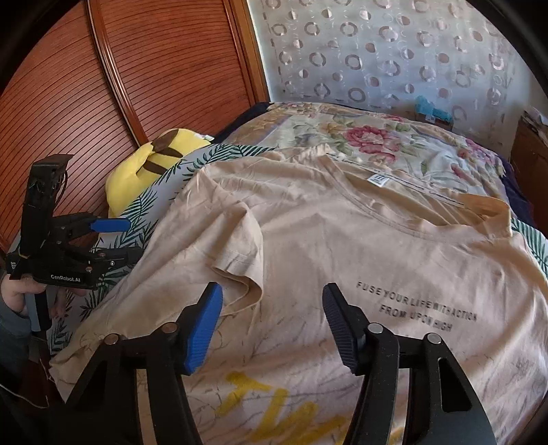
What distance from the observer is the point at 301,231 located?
213 millimetres

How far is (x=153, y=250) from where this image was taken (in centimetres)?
20.6

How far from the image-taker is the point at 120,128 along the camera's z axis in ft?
1.74

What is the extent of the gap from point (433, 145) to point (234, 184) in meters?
0.96

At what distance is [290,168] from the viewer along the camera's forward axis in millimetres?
263

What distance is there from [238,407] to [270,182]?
0.24 m

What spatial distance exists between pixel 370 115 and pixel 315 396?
1.24 metres

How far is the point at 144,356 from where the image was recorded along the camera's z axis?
57mm

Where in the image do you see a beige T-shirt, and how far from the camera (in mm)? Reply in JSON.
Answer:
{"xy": [342, 246], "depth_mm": 192}

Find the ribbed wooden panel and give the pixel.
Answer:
(137, 68)

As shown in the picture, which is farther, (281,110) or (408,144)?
(281,110)

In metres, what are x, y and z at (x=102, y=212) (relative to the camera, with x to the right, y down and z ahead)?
(-0.593, -0.074, 0.565)

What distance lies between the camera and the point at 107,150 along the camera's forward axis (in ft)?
1.71

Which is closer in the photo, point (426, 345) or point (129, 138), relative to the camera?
point (426, 345)

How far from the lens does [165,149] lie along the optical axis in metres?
0.49

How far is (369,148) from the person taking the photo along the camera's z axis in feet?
2.50

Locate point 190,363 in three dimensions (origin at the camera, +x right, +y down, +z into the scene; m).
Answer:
(-0.029, 0.047, 0.062)

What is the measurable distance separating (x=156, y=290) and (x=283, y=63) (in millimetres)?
2094

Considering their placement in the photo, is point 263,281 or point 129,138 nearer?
point 263,281
